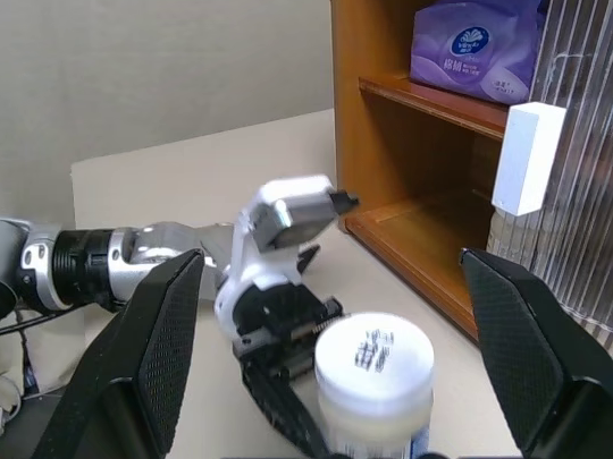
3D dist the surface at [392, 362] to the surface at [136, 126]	864 millimetres
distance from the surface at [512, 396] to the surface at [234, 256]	211 millimetres
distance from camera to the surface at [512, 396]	83 millimetres
